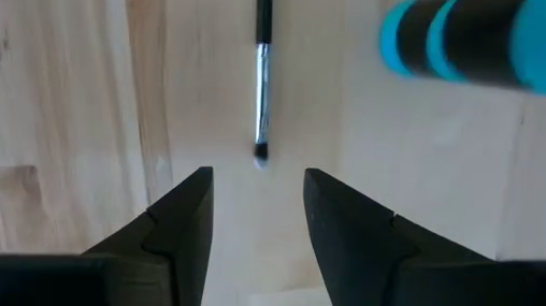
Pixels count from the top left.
Operator: If a caption for this image read 'the thin paintbrush at (261, 51) is on the left, the blue-banded paint bottle at (483, 31) is on the right', would the caption contain an error?
Robot: No.
Operator: If tape were laid horizontally from the left edge of the picture, which would it reach using less tape, the blue-banded paint bottle at (483, 31) or the thin paintbrush at (261, 51)?
Robot: The thin paintbrush.
Operator: Would the blue-banded paint bottle at (483, 31) need a longer hook than the thin paintbrush at (261, 51) to pull it in to the camera?
Robot: No.
Operator: Does `assert z(the blue-banded paint bottle at (483, 31)) <= z(the thin paintbrush at (261, 51))` pass, with z the distance along the camera's optical axis?
Robot: Yes.
